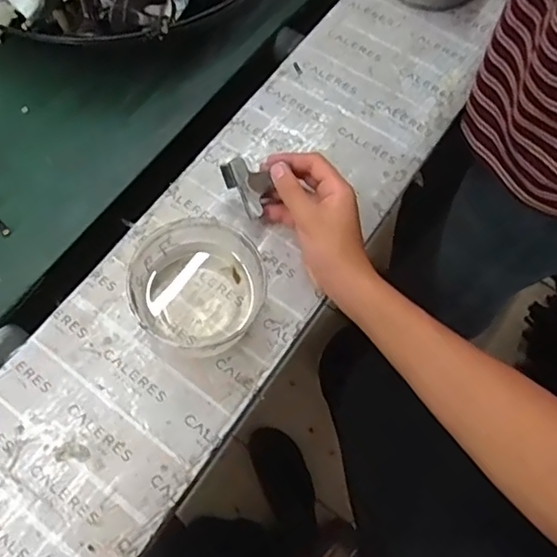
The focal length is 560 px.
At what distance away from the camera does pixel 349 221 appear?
0.51 meters

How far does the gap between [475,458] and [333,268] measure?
7.51 inches

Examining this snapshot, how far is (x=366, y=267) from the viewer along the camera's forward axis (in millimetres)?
503

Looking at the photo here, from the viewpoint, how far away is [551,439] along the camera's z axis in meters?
0.40

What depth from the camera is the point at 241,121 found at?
2.042ft

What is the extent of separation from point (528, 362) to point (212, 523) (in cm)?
83.6

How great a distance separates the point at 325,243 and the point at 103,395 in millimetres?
240

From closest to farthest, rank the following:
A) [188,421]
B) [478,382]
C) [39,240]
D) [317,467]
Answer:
[478,382], [188,421], [39,240], [317,467]

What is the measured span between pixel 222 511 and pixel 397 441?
681mm

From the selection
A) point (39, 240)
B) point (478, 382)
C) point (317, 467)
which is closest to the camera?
point (478, 382)

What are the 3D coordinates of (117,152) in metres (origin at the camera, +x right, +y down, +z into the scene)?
(-0.184, -0.143, 0.628)

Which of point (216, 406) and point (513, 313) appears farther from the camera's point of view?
point (513, 313)

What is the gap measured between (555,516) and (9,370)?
0.45 m

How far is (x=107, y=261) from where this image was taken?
54.2 cm

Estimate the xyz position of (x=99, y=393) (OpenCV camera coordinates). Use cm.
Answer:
(-16.0, 10.2, 49.0)

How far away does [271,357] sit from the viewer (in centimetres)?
52.1

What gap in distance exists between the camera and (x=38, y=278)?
0.55 metres

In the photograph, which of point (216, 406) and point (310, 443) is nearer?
point (216, 406)

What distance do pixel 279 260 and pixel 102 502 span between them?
272 mm

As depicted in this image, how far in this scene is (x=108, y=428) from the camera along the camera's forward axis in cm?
48.1

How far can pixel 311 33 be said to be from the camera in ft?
2.24

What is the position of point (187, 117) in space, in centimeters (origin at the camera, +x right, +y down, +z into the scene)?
(-10.5, -18.4, 63.2)
